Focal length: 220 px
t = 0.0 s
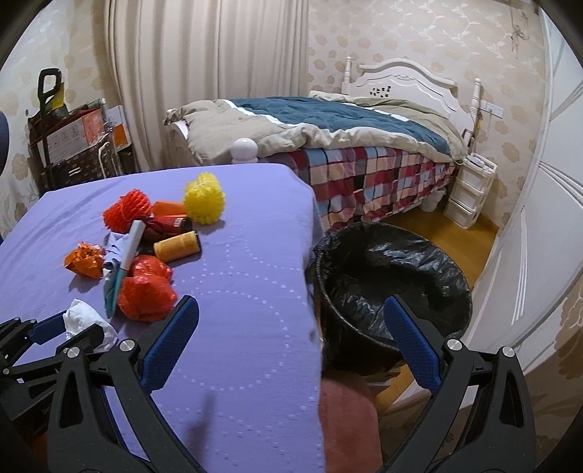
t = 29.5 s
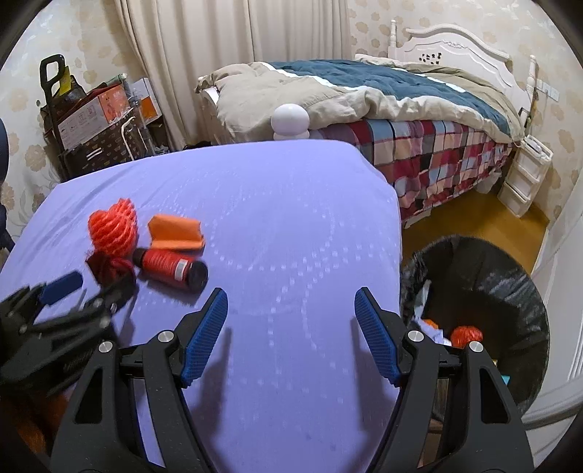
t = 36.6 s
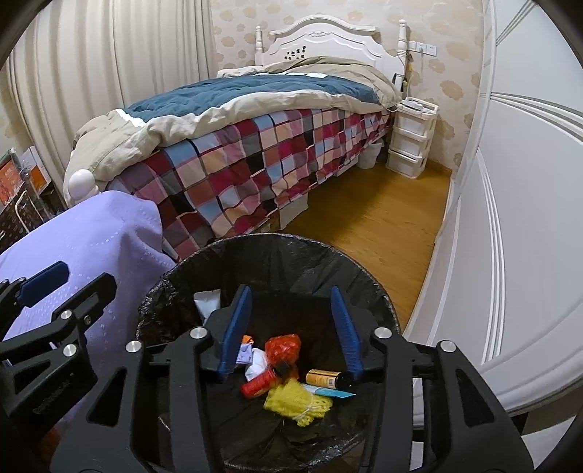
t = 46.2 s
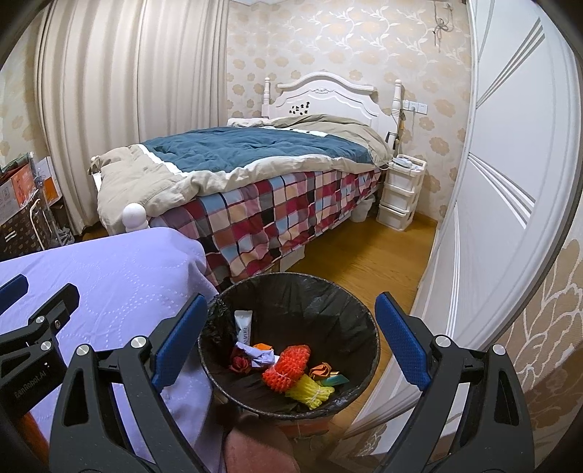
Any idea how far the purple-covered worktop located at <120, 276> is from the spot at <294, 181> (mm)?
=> About 708 mm, straight-line.
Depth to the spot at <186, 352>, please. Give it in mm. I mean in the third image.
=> About 61 mm from the camera.
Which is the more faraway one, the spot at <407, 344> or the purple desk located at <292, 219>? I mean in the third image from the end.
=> My answer is the purple desk located at <292, 219>.
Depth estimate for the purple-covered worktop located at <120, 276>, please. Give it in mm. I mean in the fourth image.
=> Approximately 270 mm.
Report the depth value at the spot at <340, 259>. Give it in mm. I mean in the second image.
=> The spot at <340, 259> sits about 157 mm away.
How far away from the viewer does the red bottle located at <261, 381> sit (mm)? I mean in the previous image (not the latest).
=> 225 mm, roughly.
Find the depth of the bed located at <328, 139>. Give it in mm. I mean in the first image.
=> About 611 mm from the camera.
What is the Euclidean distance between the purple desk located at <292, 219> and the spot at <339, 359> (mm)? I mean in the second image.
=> It's about 119 mm.
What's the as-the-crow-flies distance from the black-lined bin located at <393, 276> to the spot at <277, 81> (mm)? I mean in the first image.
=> Straight line: 2364 mm.
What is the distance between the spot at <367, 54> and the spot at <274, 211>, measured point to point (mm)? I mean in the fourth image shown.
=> Somewhere around 1867 mm.
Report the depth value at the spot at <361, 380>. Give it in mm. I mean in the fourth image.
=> Roughly 245 mm.
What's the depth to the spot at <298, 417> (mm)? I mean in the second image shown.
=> Its depth is about 89 mm.
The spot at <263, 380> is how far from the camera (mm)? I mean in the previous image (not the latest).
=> It's roughly 226 mm from the lens.
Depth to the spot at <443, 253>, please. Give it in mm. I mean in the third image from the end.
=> It's roughly 258 mm from the lens.
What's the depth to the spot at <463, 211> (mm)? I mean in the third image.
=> It's about 614 mm away.
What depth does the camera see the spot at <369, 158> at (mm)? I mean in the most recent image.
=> About 1328 mm.
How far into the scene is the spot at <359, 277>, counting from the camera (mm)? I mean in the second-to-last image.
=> Close to 239 mm.
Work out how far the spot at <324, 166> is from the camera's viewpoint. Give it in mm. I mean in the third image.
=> Approximately 940 mm.
